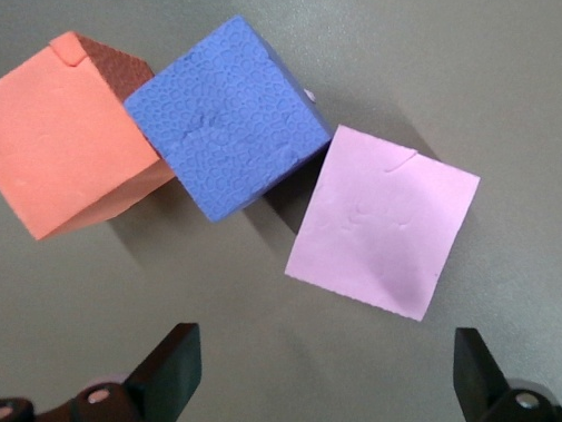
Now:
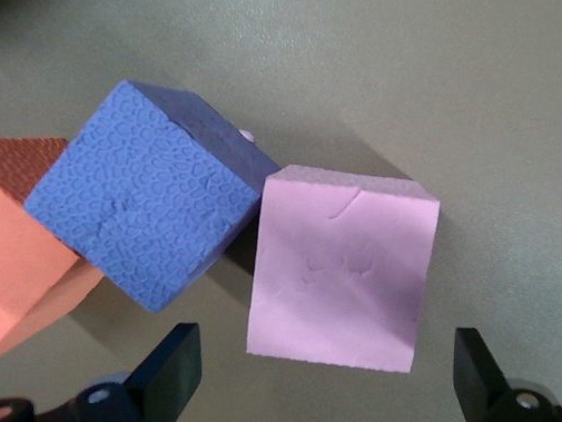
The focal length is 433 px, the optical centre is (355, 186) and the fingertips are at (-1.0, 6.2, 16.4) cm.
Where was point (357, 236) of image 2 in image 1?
[404, 192]
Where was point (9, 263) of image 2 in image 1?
[98, 150]
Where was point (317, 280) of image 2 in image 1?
[361, 223]
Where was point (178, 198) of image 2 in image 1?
[259, 126]
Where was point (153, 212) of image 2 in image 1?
[234, 133]
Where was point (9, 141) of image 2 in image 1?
[110, 49]
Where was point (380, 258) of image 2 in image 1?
[418, 215]
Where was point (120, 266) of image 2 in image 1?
[194, 174]
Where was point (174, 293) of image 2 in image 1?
[234, 207]
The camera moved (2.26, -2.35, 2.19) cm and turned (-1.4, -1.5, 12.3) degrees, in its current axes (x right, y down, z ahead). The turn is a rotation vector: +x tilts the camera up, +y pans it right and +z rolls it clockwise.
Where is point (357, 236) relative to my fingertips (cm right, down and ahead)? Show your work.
Match in image 1: (404, 192)
Lens distortion: small
Corrected for the turn = (404, 192) rotated by (1.4, 1.5, -12.3) degrees = (414, 170)
Parallax in y = 170 - 236 = -66 px
Pixels from centre = 170 - 186 = -16 px
Depth = (focal length * move down - pixels from centre * move ahead) / parallax = (433 * (-2.35) - (-16) * 2.19) / (-66) = (-1017.55 - (-35.04)) / (-66) = -982.51 / (-66) = 14.9 cm
Right of the camera = (x - centre x) * depth / focal length = (357 - 355) * 14.9 / 433 = 0.1 cm
Down from the camera = (y - centre y) * depth / focal length = (236 - 186) * 14.9 / 433 = 1.7 cm
Offset = (right, down, depth) - fingertips = (0.1, 1.7, 14.9) - (-1.0, 6.2, 16.4) = (1.1, -4.5, -1.5) cm
Is that point where the fingertips would close? no
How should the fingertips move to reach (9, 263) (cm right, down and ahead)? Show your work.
Match in image 1: (98, 150)
Lens distortion: small
Corrected for the turn = (98, 150) rotated by (1.4, 1.5, -12.3) degrees = (110, 194)
Parallax in x = 110 - 9 = 101 px
Pixels from centre = 110 - 355 = -245 px
Depth = (focal length * move right - pixels from centre * move ahead) / parallax = (433 * 2.26 - (-245) * 2.19) / 101 = (978.58 - (-536.55)) / 101 = 1515.13 / 101 = 15.0 cm
Right of the camera = (x - centre x) * depth / focal length = (9 - 355) * 15.0 / 433 = -12.0 cm
Down from the camera = (y - centre y) * depth / focal length = (263 - 186) * 15.0 / 433 = 2.7 cm
Offset = (right, down, depth) - fingertips = (-12.0, 2.7, 15.0) - (-1.0, 6.2, 16.4) = (-11.0, -3.5, -1.4) cm
Is that point where the fingertips would close? no
